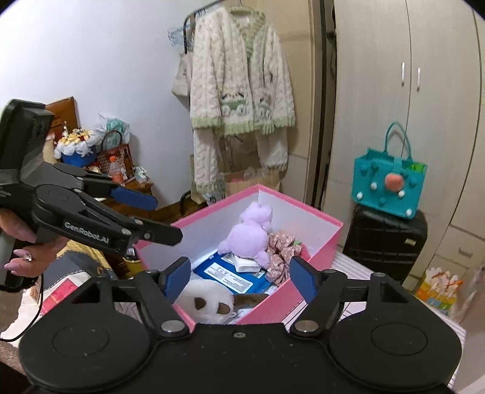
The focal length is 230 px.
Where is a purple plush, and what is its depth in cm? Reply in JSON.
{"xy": [246, 241], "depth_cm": 37.4}
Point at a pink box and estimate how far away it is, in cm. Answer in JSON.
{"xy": [206, 227], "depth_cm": 41.9}
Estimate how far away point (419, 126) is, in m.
0.677
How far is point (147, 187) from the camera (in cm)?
110.3
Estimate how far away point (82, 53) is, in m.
0.815
